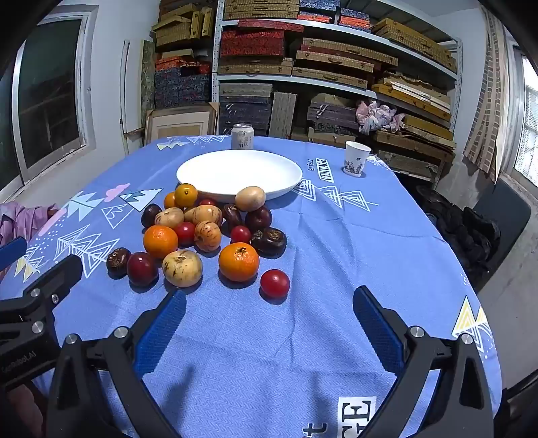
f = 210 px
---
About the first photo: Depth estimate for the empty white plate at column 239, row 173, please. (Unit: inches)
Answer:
18.0 inches
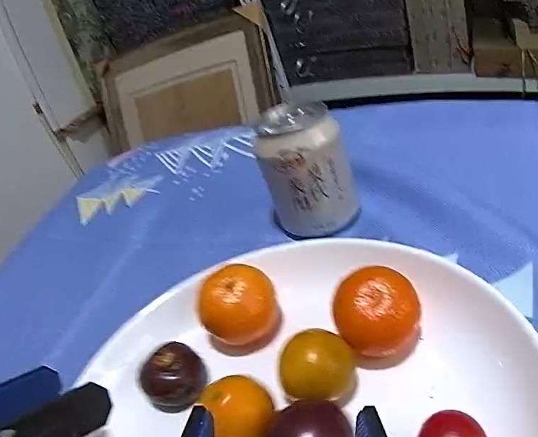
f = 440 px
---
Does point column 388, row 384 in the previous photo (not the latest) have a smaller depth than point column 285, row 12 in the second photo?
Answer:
Yep
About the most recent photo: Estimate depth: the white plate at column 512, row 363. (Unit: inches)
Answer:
6.7 inches
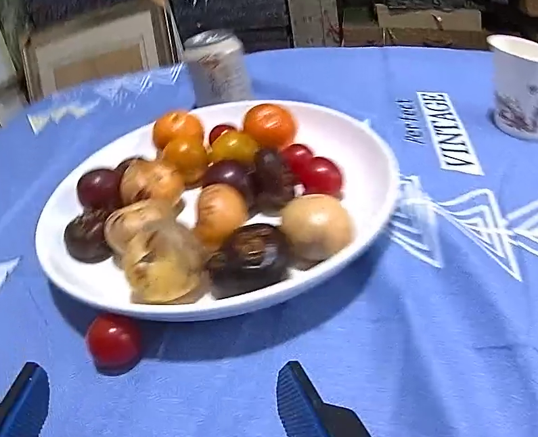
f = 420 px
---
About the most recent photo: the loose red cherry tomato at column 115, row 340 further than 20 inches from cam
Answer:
Nope
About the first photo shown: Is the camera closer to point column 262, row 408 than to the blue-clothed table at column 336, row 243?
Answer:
Yep
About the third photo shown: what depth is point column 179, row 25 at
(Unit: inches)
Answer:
53.6 inches
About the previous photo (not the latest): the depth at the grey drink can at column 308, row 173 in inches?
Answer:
11.9 inches
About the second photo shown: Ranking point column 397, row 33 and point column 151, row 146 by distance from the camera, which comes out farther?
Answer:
Point column 397, row 33
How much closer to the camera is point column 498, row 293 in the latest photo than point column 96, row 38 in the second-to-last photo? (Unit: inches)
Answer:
50.9 inches
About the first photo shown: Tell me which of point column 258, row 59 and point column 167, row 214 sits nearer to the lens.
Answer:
Point column 167, row 214
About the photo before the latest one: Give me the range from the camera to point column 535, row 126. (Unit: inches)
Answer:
14.6 inches
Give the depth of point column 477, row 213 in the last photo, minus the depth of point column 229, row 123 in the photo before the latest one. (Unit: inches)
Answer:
-41.5 inches
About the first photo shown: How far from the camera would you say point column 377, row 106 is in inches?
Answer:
46.2 inches
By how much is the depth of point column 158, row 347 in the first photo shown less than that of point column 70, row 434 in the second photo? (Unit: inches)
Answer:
2.4 inches
